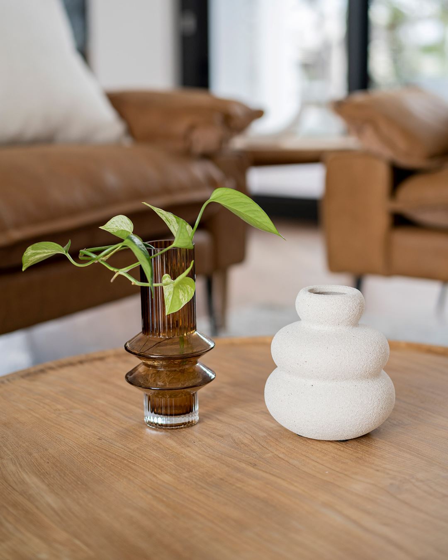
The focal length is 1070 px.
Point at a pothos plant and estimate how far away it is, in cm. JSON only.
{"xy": [140, 247], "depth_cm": 114.9}
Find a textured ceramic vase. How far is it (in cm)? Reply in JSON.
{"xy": [329, 368], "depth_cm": 115.6}
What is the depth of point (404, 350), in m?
1.514
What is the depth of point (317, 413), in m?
1.157
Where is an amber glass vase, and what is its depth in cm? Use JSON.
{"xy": [169, 349], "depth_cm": 120.9}
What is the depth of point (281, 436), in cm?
118.8
